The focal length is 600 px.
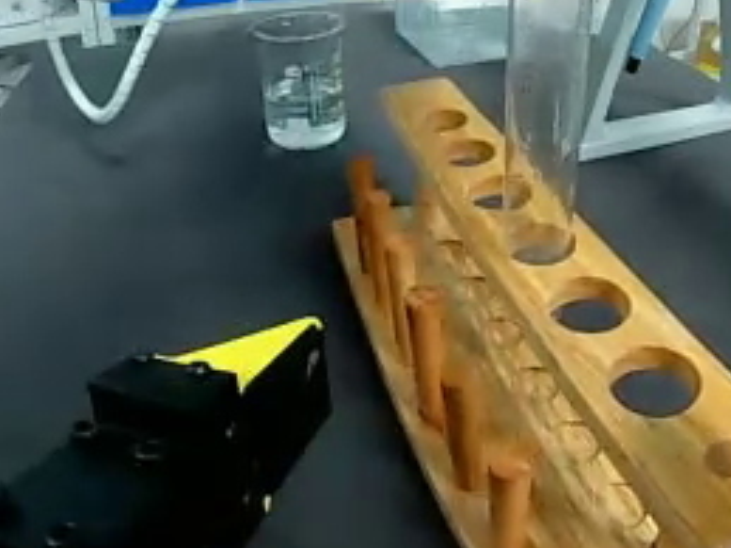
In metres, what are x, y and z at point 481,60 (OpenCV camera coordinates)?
(0.106, -0.201, 0.528)

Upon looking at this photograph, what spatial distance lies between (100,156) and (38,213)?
0.261ft

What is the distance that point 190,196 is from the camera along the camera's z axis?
37.5 cm

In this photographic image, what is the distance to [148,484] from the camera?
6.5cm

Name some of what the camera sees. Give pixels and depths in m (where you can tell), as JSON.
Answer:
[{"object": "rack", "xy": [605, 394], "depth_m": 0.129}, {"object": "glass beaker", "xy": [300, 80]}]

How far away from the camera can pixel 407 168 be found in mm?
386

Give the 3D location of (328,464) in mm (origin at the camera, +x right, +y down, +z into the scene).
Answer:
(-18, 73, 223)

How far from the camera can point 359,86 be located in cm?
49.9

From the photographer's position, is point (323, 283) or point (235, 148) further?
point (235, 148)

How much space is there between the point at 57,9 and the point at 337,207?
1818 mm

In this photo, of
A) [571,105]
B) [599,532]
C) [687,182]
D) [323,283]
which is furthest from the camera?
[687,182]

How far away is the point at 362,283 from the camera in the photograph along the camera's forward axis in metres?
0.278

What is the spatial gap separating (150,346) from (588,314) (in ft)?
0.680

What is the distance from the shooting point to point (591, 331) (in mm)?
256

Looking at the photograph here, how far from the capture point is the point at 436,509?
7.99 inches

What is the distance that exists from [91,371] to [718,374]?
0.842 ft

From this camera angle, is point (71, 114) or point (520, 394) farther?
point (71, 114)

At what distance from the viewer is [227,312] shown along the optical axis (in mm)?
292
